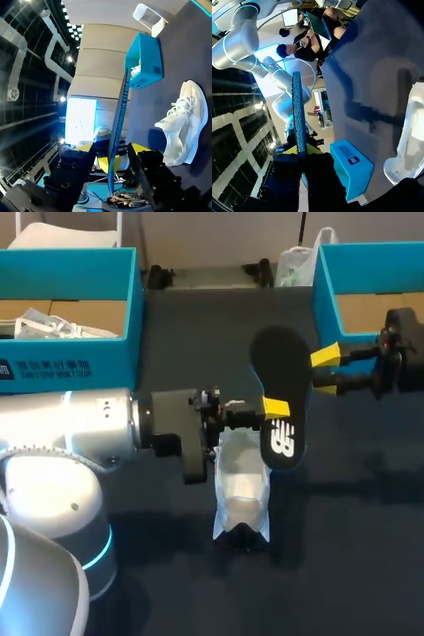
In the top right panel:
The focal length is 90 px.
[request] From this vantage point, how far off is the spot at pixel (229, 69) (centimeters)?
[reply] 307.8 centimeters
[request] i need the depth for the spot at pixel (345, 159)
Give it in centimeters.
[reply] 43.8 centimeters
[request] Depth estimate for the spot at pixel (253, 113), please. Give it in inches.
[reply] 189.2 inches
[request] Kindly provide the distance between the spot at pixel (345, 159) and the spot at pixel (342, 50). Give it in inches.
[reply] 23.3 inches
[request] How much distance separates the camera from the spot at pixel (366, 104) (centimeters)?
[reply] 37.5 centimeters
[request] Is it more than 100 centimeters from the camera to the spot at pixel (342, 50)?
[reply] no
